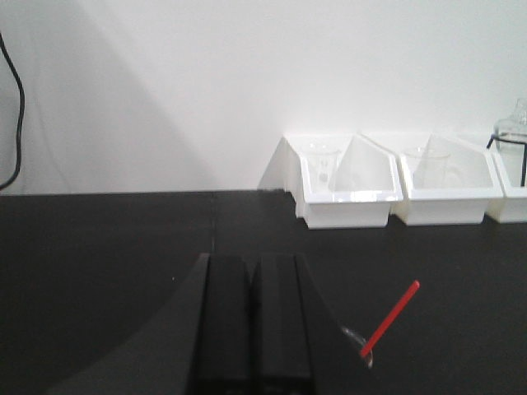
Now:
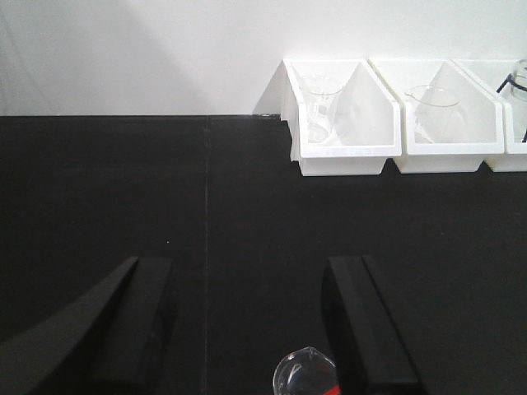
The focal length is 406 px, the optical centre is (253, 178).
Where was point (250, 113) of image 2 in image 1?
[255, 188]
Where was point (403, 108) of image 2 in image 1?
[398, 158]
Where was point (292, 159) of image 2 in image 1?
[297, 216]
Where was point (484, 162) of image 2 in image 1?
[487, 215]
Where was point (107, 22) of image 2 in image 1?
[127, 106]
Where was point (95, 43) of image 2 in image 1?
[115, 124]
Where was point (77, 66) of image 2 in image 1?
[96, 145]
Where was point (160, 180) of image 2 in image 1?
[167, 234]
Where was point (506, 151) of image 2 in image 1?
[505, 195]
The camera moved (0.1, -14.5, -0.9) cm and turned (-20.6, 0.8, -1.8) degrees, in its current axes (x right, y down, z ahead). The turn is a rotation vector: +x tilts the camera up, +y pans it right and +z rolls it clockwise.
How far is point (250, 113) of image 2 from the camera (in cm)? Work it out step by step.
In image 1: (255, 188)
Lens distortion: small
Without the rotation = (255, 188) rotated by (20.6, -0.8, 1.8) degrees = (251, 37)
Shift in y = 37 - 113 = -76 px
Pixels from centre = 37 - 178 = -141 px
Depth = (focal length * move down - pixels from centre * move ahead) / shift = (406 * (-14.5) - (-141) * (-0.9)) / (-76) = (-5887 - 126.9) / (-76) = -6013.9 / (-76) = 79.1 cm
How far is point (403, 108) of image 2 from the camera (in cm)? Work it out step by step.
In image 1: (398, 158)
Lens distortion: small
Without the rotation = (398, 158) rotated by (20.6, -0.8, 1.8) degrees = (407, 8)
Shift in y = 8 - 108 = -100 px
Pixels from centre = 8 - 178 = -170 px
Depth = (focal length * move down - pixels from centre * move ahead) / shift = (406 * (-14.5) - (-170) * (-0.9)) / (-100) = (-5887 - 153) / (-100) = -6040 / (-100) = 60.4 cm
